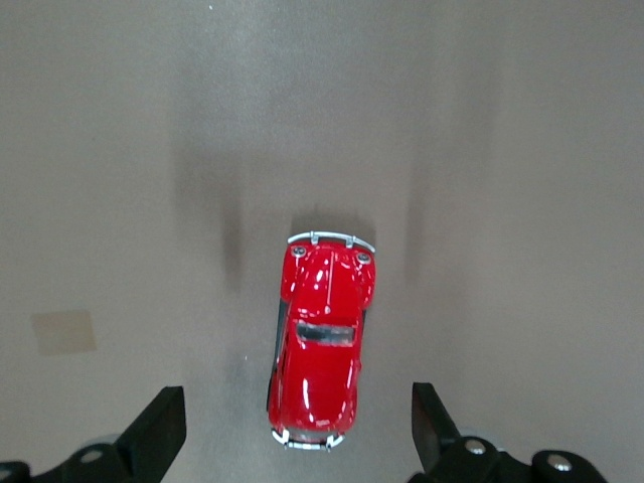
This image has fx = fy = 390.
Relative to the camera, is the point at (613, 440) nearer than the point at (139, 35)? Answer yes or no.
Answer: No
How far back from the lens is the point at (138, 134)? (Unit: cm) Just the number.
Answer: 18.2
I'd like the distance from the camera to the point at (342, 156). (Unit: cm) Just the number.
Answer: 19.0
